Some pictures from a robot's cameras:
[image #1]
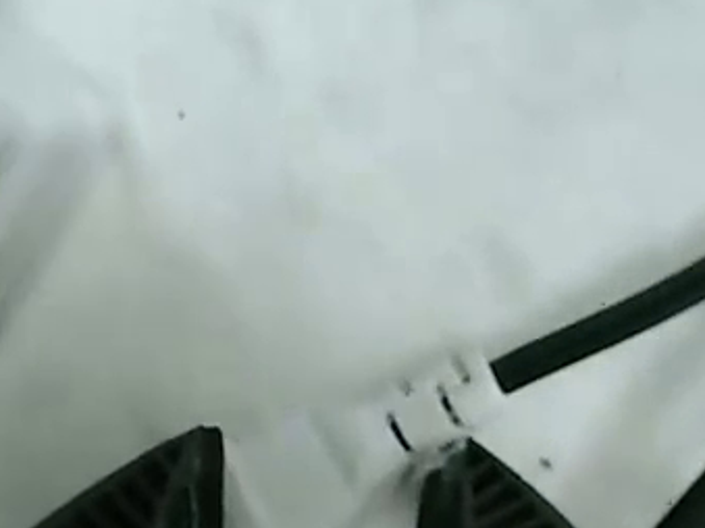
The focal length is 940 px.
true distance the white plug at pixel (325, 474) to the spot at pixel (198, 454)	1.7cm.
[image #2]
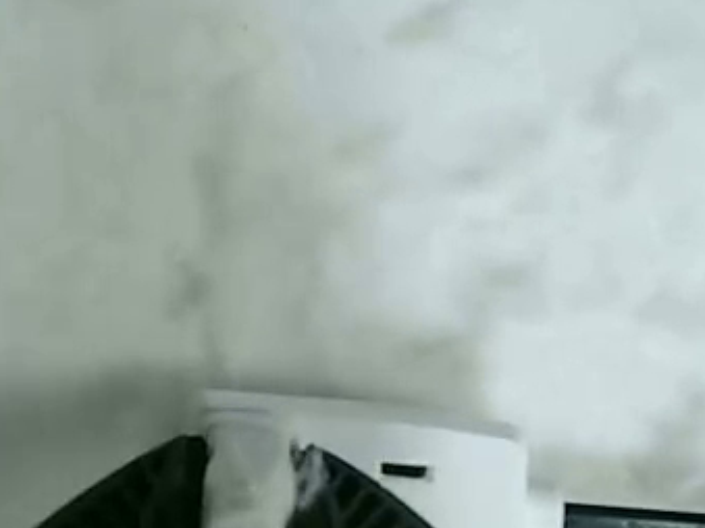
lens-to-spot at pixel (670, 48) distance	15.0cm.
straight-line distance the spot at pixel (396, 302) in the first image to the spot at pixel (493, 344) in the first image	1.3cm.
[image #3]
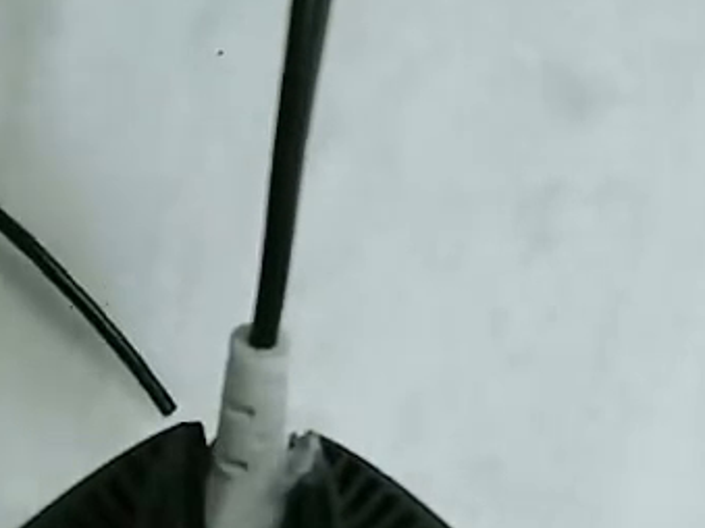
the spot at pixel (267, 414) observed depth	11.8cm.
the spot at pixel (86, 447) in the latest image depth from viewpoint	18.1cm.
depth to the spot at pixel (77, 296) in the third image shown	17.8cm.
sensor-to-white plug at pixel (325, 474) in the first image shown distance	12.5cm.
